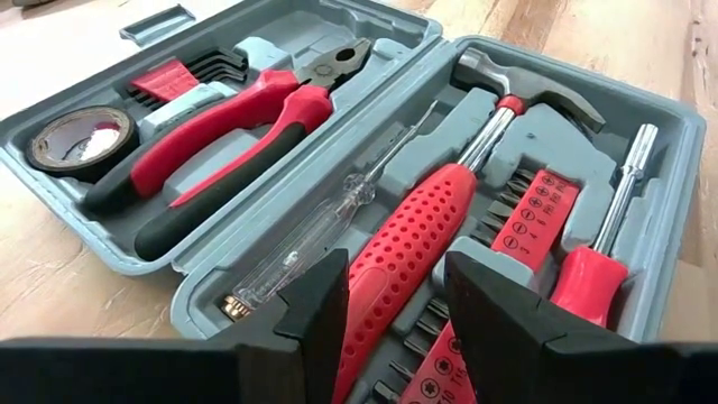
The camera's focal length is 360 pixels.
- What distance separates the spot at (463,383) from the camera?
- About 107 mm.
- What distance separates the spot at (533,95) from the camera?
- About 185 mm.
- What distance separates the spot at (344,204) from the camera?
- About 144 mm.
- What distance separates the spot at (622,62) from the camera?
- About 238 mm.
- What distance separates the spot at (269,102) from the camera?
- About 179 mm.
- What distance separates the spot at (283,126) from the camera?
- About 162 mm.
